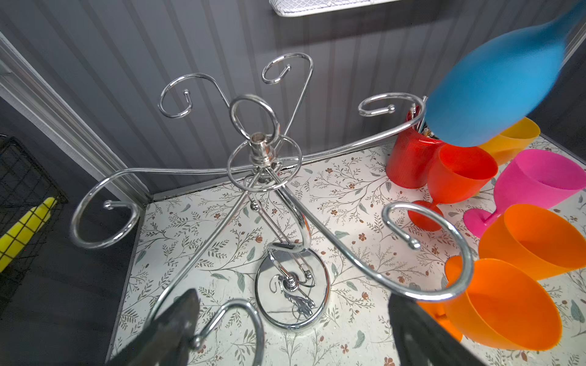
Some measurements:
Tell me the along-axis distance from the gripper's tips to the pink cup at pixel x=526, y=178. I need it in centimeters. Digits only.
21.7
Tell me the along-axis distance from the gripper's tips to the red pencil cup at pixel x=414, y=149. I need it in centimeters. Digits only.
35.3
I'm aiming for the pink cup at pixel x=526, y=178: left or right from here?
right
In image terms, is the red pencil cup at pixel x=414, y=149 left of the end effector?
No.
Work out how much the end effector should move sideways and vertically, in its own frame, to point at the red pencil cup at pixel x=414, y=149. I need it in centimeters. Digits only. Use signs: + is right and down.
[25.9, 4.6]
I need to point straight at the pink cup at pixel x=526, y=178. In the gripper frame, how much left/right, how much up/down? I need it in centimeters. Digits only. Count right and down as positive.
[35.9, 4.6]
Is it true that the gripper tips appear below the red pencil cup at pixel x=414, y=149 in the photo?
Yes.
